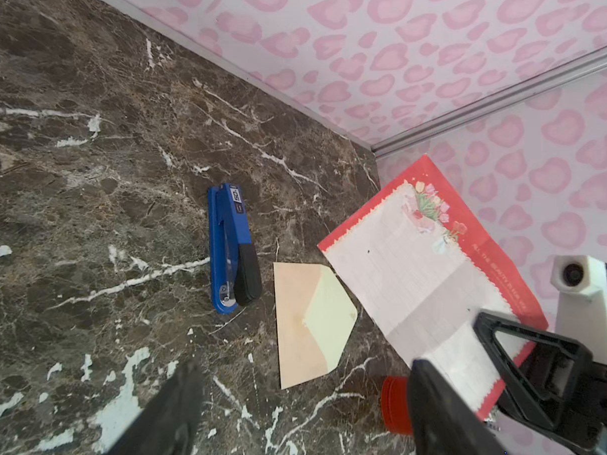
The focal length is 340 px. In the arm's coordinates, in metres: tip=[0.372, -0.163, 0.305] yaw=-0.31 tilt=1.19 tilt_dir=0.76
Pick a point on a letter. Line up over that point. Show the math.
Letter: pixel (418, 270)
Going straight down, the gripper lands at: (8, 380)
Gap right in the image ~ 0.176 m
Gap up in the image ~ 0.069 m
Image right, in the arm's axes = (cos(yaw), sin(yaw)) = (cos(-0.31), sin(-0.31)) = (0.952, -0.305)
Image up, in the arm's axes = (-sin(yaw), cos(yaw)) = (0.305, 0.952)
Move = gap right * image right + gap up * image up = 0.176 * (0.952, -0.305) + 0.069 * (0.305, 0.952) = (0.189, 0.012) m
New position = tip + move = (0.372, -0.163) + (0.189, 0.012) = (0.561, -0.151) m
Length of the move = sqrt(0.189**2 + 0.012**2) = 0.189 m
Lined up before moving (within 0.02 m)? 0.189 >= 0.02, so no
